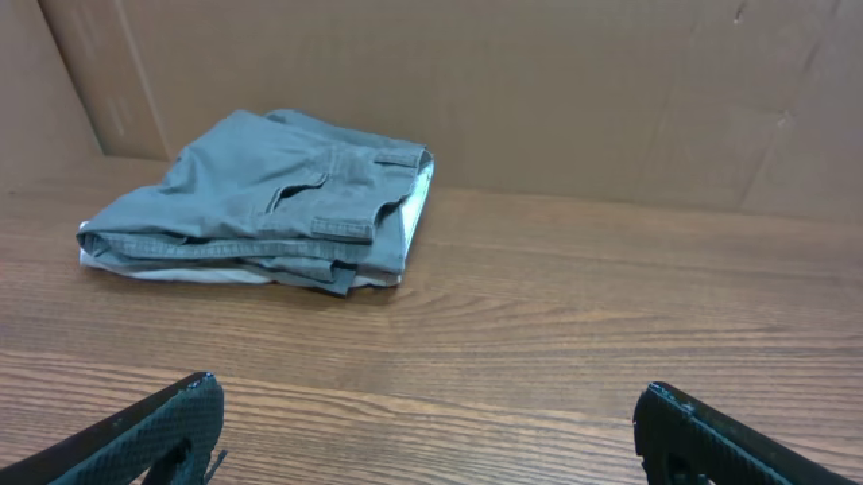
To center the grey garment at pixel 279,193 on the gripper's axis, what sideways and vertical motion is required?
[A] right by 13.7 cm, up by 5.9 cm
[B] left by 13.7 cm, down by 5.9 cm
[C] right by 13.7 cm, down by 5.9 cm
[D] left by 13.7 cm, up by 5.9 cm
B

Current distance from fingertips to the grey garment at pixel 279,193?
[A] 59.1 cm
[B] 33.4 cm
B

